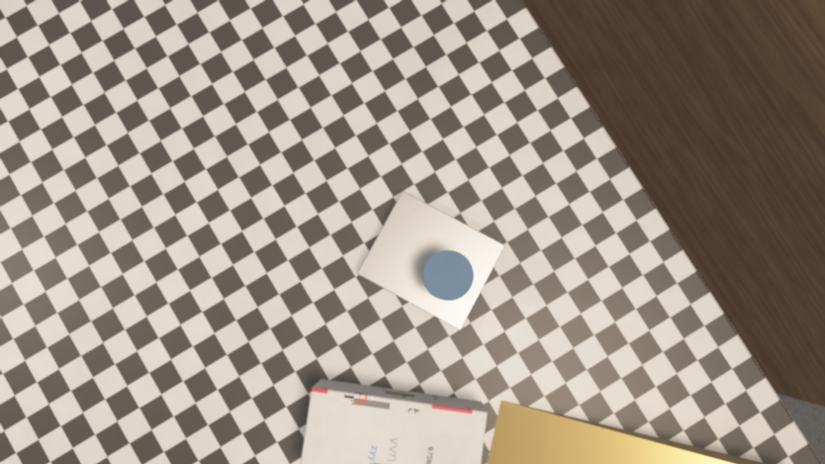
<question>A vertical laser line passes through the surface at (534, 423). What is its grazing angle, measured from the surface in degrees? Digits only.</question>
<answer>76</answer>
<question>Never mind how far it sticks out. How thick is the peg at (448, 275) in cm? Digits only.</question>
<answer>3.3</answer>
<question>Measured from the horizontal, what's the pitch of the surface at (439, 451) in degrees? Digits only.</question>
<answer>0</answer>
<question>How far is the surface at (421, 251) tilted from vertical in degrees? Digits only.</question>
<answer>90</answer>
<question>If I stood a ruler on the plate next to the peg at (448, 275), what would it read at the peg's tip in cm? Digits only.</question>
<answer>3.2</answer>
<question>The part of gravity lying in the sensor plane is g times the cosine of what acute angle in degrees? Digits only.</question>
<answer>84</answer>
